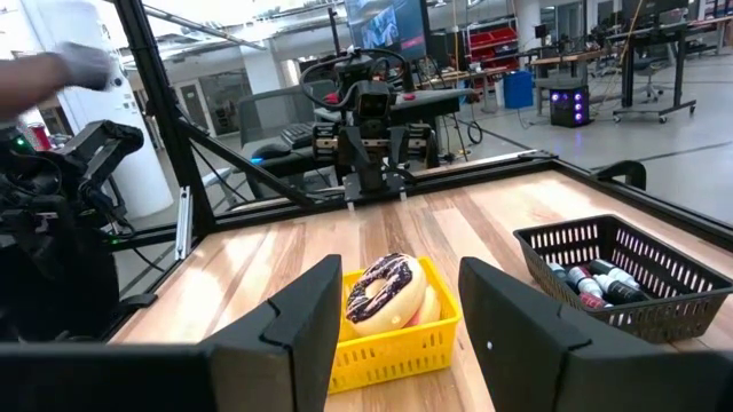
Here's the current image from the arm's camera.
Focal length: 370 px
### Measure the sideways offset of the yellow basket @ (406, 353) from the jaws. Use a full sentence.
The TCP must translate sideways to align with the yellow basket @ (406, 353), by 21 mm right.

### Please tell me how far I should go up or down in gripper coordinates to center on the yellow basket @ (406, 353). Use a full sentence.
The TCP, moving up or down in the gripper's frame to center on the yellow basket @ (406, 353), needs to go 160 mm down.

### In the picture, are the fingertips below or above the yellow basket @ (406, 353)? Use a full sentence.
In the picture, the fingertips are above the yellow basket @ (406, 353).

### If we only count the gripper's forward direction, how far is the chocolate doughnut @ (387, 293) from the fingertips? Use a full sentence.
In the pointing direction, the distance still to close between the jaws and the chocolate doughnut @ (387, 293) is 166 mm.

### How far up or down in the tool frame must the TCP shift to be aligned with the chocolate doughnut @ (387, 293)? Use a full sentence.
In the gripper's own frame, the vertical correction needed to align with the chocolate doughnut @ (387, 293) is 118 mm down.

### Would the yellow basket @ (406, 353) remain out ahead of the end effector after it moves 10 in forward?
no

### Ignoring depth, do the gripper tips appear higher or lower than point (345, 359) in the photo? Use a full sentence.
In the photo, the gripper tips appear higher than point (345, 359).

